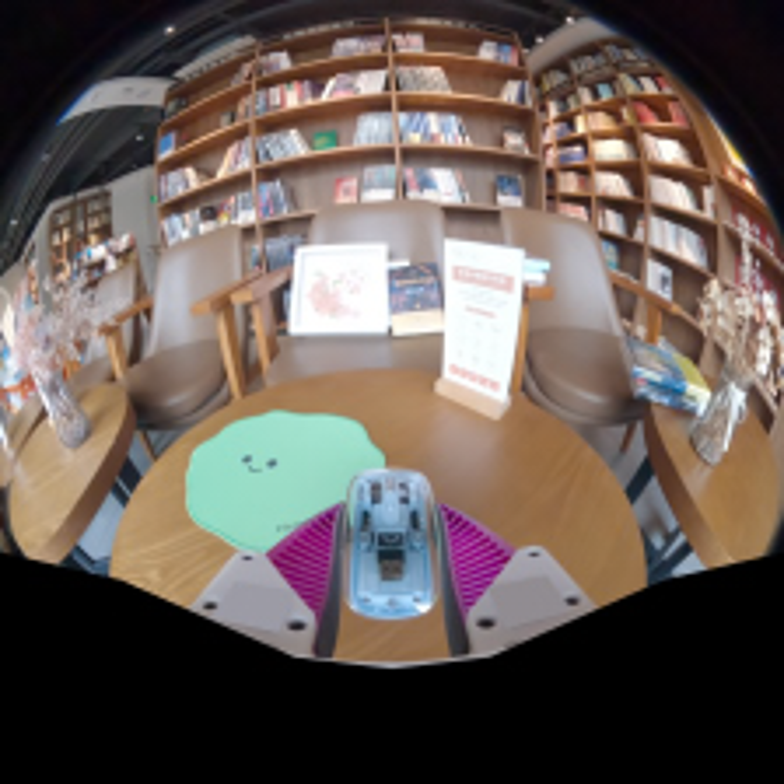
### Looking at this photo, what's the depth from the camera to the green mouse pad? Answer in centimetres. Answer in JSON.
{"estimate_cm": 31.9}

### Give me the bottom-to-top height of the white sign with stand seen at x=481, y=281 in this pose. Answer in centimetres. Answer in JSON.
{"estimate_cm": 20.8}

